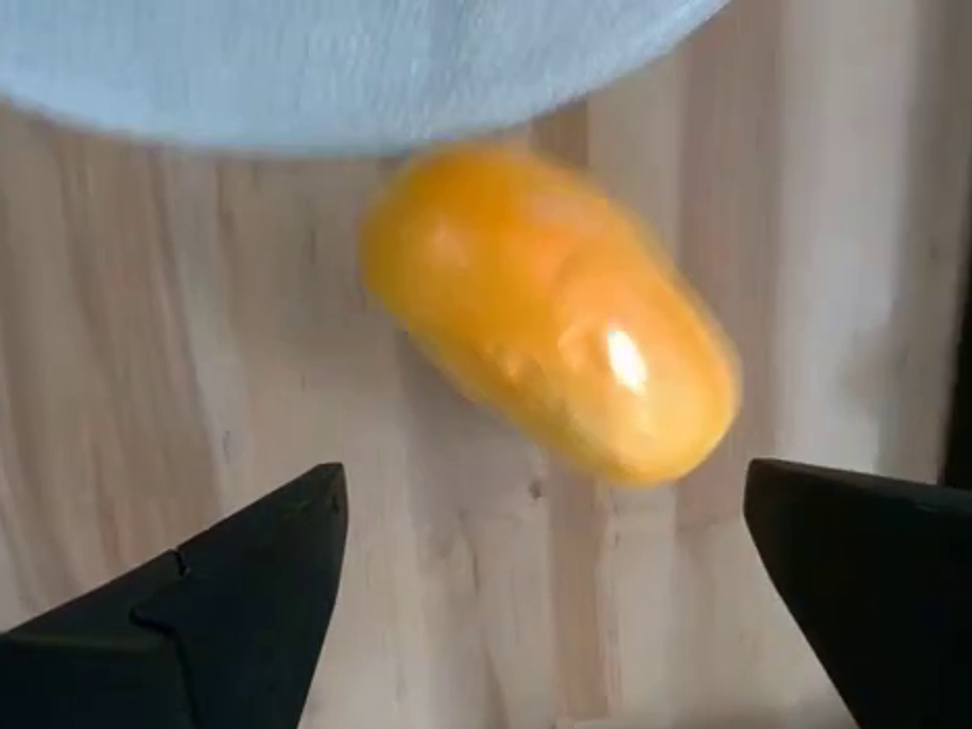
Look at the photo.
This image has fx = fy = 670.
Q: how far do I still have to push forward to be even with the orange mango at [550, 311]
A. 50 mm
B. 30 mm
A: A
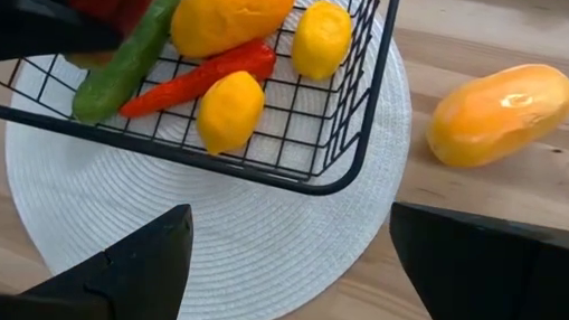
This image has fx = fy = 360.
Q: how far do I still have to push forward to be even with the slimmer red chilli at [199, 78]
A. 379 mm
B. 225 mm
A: B
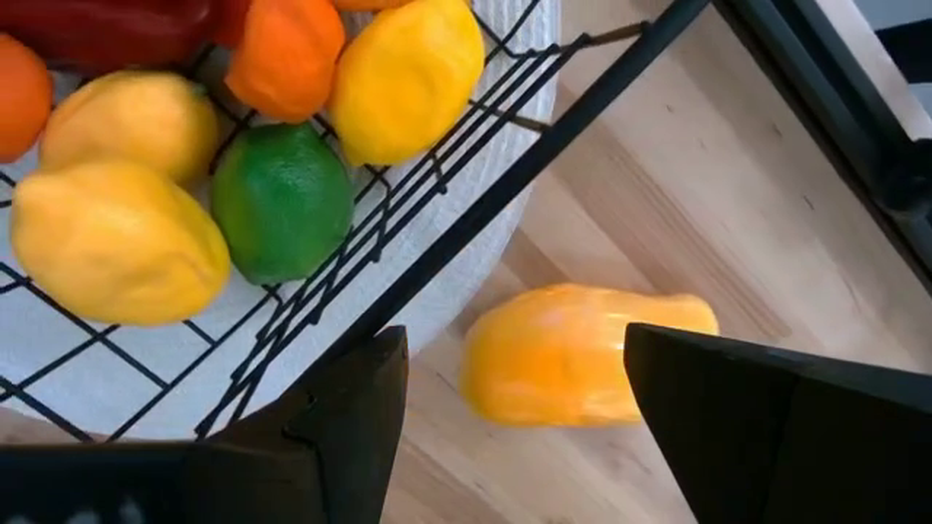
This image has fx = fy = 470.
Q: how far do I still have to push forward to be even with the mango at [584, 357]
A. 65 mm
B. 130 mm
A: A
